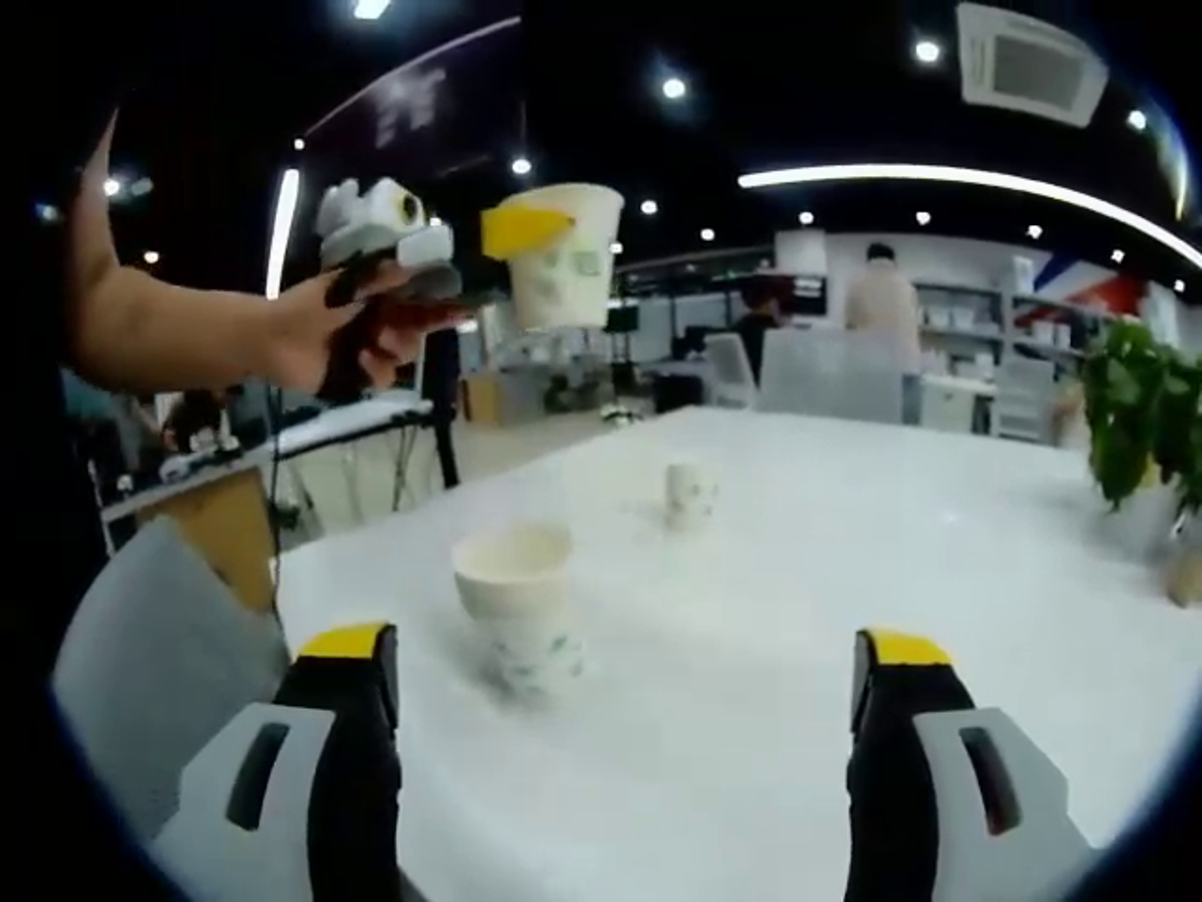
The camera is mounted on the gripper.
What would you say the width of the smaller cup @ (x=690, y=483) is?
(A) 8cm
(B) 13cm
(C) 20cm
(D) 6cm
D
